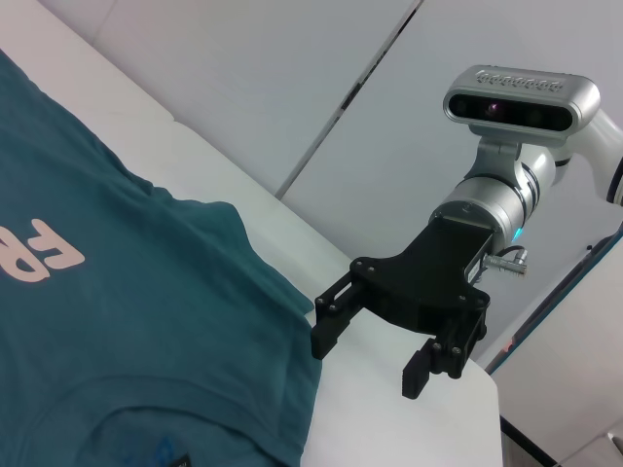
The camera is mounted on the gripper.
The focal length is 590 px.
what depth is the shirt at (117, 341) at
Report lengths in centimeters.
36.2cm
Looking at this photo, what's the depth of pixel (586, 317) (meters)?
1.311m
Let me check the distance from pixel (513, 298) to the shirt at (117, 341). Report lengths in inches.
24.2in
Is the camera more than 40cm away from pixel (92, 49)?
yes
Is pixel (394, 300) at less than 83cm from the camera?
yes
